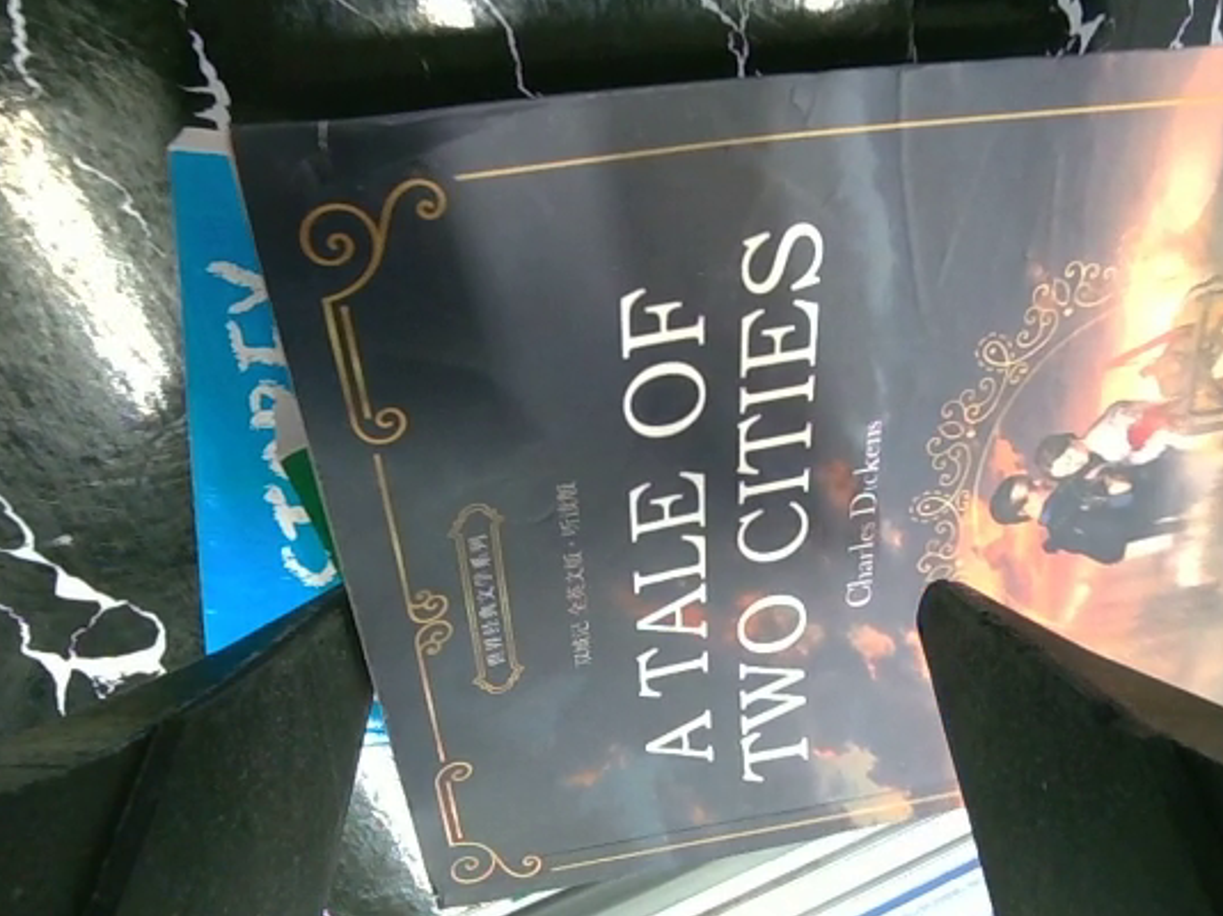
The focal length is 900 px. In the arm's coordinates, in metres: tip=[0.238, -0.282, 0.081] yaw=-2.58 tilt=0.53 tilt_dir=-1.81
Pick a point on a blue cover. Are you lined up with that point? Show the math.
Blue cover: at (266, 562)
Where the gripper would land: (667, 600)
Offset right in the image ≈ -0.064 m
Offset up in the image ≈ -0.008 m (as if seen from straight overhead; perspective puts the point's pixel above the landing spot)
Image right, in the arm's axes = (cos(yaw), sin(yaw)) = (cos(-2.58), sin(-2.58)) = (-0.846, -0.533)
Image up, in the arm's axes = (-sin(yaw), cos(yaw)) = (0.533, -0.846)
Move = offset right × image right + offset up × image up = -0.064 × (-0.846, -0.533) + (-0.008) × (0.533, -0.846) = (0.050, 0.041) m
Goal = tip + move = (0.238, -0.282) + (0.050, 0.041) = (0.288, -0.241) m
Length of the move = √(0.050² + 0.041²) = 0.065 m
Lined up (within 0.02 m)? 0.065 ≥ 0.02, so no
